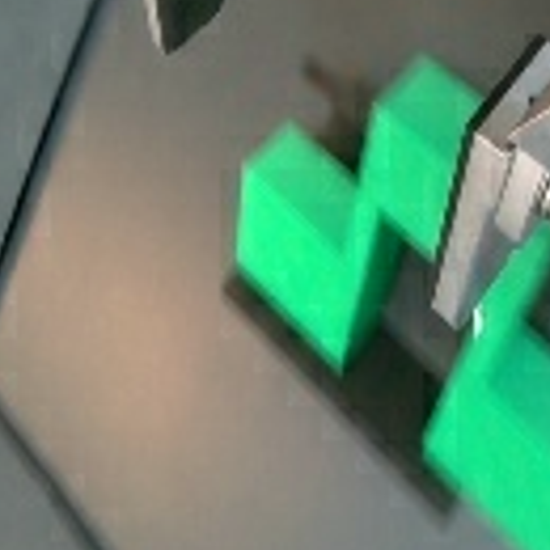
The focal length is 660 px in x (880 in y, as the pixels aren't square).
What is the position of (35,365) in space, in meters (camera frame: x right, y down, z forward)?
(-0.141, 0.040, 0.390)

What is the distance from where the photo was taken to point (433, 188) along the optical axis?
0.665 ft

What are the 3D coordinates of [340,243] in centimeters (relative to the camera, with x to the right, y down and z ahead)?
(2.5, -0.9, 25.1)

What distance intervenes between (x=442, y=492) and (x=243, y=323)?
0.392 ft

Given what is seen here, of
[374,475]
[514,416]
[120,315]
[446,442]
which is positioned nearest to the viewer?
[514,416]

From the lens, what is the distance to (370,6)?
0.302 m

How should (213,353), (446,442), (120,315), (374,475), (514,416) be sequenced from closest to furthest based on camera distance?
(514,416) → (446,442) → (374,475) → (213,353) → (120,315)

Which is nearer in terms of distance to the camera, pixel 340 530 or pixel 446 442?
pixel 446 442

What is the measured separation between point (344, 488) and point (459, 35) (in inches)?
6.37

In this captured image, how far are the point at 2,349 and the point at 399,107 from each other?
29.2 centimetres

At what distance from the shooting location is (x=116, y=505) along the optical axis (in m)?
0.366

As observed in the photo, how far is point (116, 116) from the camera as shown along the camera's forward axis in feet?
1.193

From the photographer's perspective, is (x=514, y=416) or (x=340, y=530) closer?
(x=514, y=416)

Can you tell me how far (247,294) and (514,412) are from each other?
119 mm

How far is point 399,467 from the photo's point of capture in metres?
0.259

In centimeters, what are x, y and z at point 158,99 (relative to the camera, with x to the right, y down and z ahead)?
(-6.2, -7.0, 35.1)

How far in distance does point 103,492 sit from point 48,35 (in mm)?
192

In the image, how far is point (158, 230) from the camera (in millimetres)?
352

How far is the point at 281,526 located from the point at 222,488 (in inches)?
1.37

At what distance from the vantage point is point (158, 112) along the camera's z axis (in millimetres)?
351

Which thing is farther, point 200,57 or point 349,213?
point 200,57

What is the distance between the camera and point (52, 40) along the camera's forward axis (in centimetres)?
36.2

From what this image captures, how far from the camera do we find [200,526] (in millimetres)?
343
